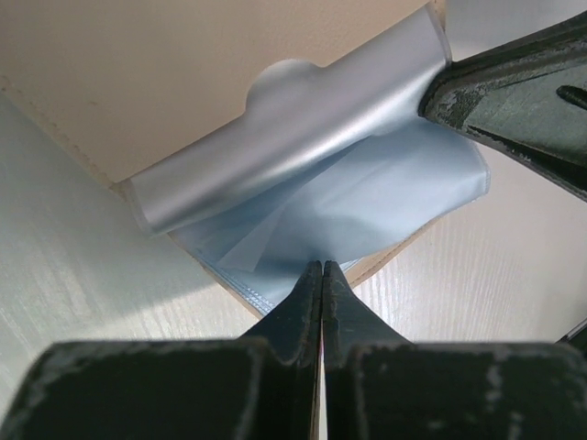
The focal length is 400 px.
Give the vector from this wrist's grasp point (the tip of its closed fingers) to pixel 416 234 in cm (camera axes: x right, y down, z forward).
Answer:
(4.9, -1.1, 3.9)

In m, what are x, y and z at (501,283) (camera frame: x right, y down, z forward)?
(0.143, 0.044, 0.259)

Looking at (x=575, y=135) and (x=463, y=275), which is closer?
(x=575, y=135)

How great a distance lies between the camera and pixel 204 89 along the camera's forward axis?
0.374ft

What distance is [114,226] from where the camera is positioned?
0.388ft

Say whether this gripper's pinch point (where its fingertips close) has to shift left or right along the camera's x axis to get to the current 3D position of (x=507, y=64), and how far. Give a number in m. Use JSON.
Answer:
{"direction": "right", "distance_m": 0.046}

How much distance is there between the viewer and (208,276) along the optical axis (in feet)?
0.463

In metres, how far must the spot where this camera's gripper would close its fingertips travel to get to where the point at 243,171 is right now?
0.054

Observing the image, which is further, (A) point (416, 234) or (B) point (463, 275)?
(B) point (463, 275)

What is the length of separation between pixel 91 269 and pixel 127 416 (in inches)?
3.97

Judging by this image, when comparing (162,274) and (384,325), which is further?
(162,274)

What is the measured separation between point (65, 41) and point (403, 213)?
4.21 inches

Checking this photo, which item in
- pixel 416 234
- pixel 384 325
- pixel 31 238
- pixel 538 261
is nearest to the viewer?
pixel 384 325

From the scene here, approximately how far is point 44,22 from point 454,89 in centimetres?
10.1

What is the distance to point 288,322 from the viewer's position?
88mm

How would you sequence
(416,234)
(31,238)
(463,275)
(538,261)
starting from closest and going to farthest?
(31,238) < (416,234) < (463,275) < (538,261)

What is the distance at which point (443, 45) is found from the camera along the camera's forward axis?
107mm

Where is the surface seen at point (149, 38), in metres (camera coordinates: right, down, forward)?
(-0.036, -0.046, 0.103)

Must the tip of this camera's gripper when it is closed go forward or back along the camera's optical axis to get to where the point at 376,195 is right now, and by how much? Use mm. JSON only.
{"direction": "back", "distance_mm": 19}

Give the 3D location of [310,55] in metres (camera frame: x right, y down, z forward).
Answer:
(0.006, -0.052, 0.125)

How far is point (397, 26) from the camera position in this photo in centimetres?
10.9

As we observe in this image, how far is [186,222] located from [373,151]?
0.200 ft

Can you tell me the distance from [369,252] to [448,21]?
9.3 centimetres

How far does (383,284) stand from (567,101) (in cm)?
11.6

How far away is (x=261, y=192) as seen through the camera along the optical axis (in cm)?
12.0

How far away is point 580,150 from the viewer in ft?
0.373

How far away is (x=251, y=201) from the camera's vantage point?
0.122 m
